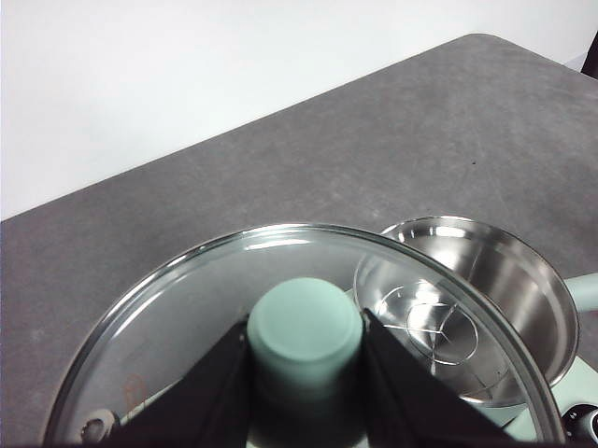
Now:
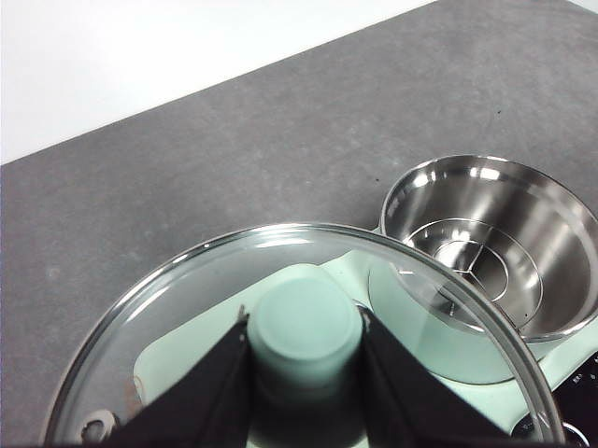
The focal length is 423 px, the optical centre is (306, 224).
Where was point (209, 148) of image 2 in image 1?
[195, 204]
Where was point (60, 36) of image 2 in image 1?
[50, 104]
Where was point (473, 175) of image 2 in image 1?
[443, 235]
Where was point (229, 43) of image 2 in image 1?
[215, 103]
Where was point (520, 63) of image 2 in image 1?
[493, 114]
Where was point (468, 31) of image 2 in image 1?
[443, 85]
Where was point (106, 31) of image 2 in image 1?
[95, 97]
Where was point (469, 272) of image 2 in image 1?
[440, 332]
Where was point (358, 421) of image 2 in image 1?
on the gripper
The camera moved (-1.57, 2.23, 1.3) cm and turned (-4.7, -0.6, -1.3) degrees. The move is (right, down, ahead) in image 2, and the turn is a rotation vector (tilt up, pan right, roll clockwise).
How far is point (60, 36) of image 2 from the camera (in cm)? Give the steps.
Same point in image 1: (50, 104)
Lens distortion: small
Without the rotation = (50, 104) rotated by (4.7, 0.6, 1.3) degrees = (52, 60)
Parallax in y = 60 − 36 = 24 px
Pixels from centre = 60 − 224 = -164 px
Depth = (focal length × move down − pixels from centre × move ahead) / parallax = (423 × 2.23 − (-164) × 1.3) / 24 = (943.29 − (-213.2)) / 24 = 1156.49 / 24 = 48.2 cm
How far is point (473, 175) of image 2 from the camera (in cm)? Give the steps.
Same point in image 1: (443, 235)
Lens distortion: small
Without the rotation = (443, 235) rotated by (4.7, 0.6, 1.3) degrees = (448, 203)
Parallax in y = 203 − 175 = 28 px
Pixels from centre = 203 − 224 = -21 px
Depth = (focal length × move down − pixels from centre × move ahead) / parallax = (423 × 2.23 − (-21) × 1.3) / 28 = (943.29 − (-27.3)) / 28 = 970.59 / 28 = 34.7 cm
